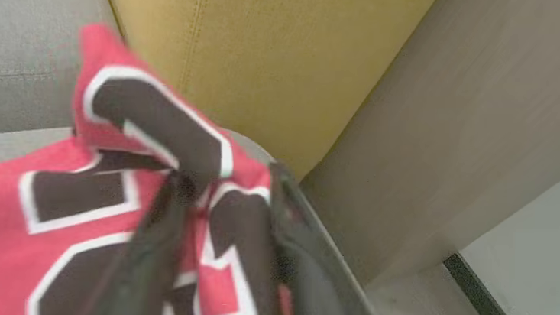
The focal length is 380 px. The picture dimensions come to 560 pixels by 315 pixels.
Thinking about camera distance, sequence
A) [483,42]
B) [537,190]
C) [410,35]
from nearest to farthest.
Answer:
[483,42] → [410,35] → [537,190]

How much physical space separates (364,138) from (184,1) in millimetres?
341

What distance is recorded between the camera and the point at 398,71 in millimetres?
514

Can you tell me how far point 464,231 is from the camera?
0.636 metres

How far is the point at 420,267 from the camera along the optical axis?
2.478 feet

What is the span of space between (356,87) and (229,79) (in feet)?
0.606

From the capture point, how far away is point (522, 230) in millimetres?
718

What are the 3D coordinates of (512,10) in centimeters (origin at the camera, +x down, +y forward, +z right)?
(-14.8, 40.5, 23.1)

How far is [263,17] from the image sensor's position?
342mm

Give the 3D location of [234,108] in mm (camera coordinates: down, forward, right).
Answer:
(-55, 417, -51)

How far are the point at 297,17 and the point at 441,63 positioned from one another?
8.16 inches

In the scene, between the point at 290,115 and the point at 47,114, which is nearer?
the point at 47,114

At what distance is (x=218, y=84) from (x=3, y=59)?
0.211 metres

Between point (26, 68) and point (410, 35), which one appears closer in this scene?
point (26, 68)

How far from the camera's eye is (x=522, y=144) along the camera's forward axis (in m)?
0.428

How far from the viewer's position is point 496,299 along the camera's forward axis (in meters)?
0.771

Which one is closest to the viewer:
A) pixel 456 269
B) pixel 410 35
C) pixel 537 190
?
pixel 410 35

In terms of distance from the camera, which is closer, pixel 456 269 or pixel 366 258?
pixel 366 258

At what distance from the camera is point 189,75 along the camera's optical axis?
0.377m

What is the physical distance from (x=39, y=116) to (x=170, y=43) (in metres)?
0.155

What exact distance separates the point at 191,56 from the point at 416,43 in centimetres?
28.5

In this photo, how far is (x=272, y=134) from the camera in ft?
1.598

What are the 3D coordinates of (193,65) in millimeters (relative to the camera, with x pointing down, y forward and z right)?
(-93, 369, -87)
